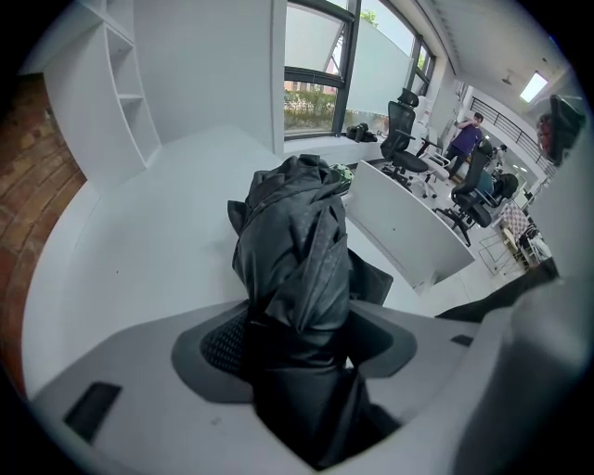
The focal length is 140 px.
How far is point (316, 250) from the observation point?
0.280ft

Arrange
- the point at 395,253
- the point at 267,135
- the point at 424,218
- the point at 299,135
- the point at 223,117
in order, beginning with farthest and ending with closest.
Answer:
the point at 299,135, the point at 267,135, the point at 223,117, the point at 395,253, the point at 424,218

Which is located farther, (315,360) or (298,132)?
(298,132)

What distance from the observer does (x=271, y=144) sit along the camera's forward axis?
40.98 inches

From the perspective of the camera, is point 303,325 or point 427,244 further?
point 427,244

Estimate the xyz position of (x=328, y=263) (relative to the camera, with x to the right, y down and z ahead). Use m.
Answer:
(0.019, 0.018, 0.085)

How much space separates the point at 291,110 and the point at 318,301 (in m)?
1.78

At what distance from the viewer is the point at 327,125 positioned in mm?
1525

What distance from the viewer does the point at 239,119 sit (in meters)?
0.76

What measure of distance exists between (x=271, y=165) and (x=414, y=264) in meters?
0.46

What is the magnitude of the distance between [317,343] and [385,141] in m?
2.11

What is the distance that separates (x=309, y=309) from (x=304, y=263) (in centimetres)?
2.7

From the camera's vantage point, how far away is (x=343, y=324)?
0.09 meters

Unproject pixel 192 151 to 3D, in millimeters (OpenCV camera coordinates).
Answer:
(-336, -267, 342)

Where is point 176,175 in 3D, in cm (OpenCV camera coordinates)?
(-28.4, -13.9, 25.1)

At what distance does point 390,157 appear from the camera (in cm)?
144.4

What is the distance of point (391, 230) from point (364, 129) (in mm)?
1852

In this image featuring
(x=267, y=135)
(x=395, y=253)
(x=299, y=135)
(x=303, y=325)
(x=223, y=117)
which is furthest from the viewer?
(x=299, y=135)

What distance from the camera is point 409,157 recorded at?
136.4 cm

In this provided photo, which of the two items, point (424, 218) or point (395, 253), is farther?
point (395, 253)

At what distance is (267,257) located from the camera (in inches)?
3.58

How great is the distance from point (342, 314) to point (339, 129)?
213.8 cm

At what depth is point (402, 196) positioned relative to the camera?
0.30 metres
